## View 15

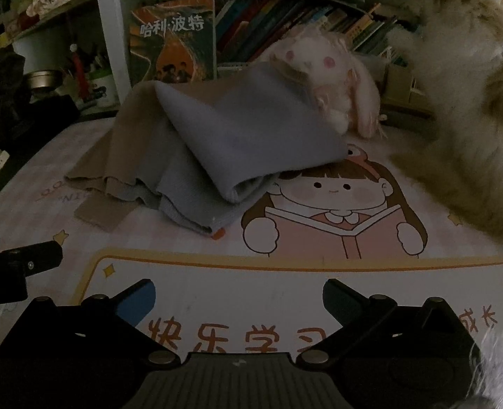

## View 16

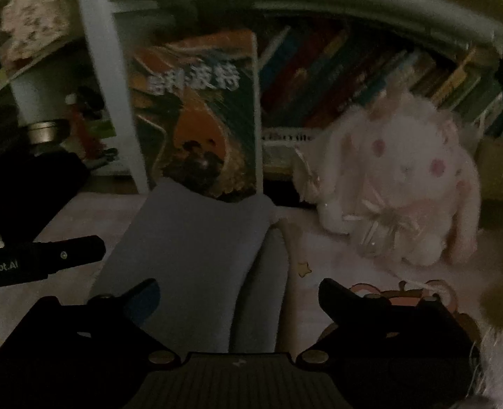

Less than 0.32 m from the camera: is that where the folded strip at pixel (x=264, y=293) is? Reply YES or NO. YES
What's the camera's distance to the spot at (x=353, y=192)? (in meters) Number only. 0.264
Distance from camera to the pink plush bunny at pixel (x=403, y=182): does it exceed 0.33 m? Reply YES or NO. NO
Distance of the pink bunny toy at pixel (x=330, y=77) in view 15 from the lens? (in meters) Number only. 0.344
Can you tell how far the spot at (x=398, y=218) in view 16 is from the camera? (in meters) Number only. 0.240
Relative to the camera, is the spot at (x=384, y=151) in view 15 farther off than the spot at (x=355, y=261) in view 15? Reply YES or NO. YES
